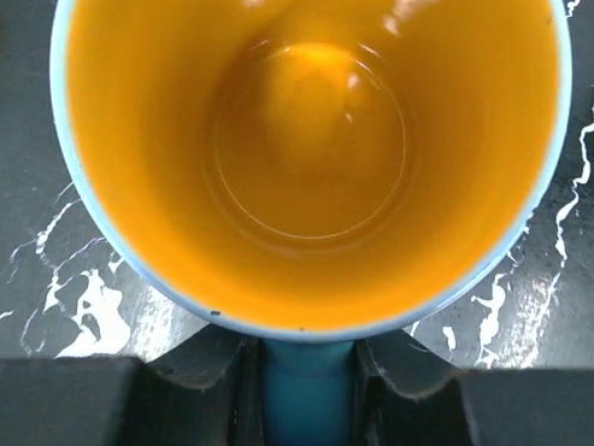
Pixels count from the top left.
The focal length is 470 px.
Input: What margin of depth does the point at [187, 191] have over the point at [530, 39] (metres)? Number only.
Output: 0.038
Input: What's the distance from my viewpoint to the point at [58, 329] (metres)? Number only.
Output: 0.219
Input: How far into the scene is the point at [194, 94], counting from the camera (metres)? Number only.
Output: 0.127
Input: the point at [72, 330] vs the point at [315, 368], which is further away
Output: point at [72, 330]
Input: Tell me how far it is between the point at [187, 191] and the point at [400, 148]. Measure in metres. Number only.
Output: 0.068
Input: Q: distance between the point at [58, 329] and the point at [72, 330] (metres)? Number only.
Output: 0.007
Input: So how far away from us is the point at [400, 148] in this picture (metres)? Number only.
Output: 0.147
